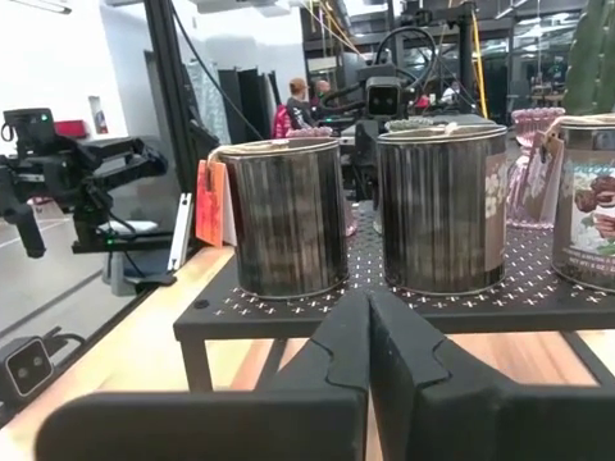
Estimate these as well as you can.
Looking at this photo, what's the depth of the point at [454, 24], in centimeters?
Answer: 137.2
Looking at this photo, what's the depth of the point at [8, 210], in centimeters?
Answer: 67.2
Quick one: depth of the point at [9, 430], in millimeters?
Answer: 377
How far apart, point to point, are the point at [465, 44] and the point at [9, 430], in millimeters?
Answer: 1538
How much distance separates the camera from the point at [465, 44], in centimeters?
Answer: 139.7
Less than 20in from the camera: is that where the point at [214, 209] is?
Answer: Yes
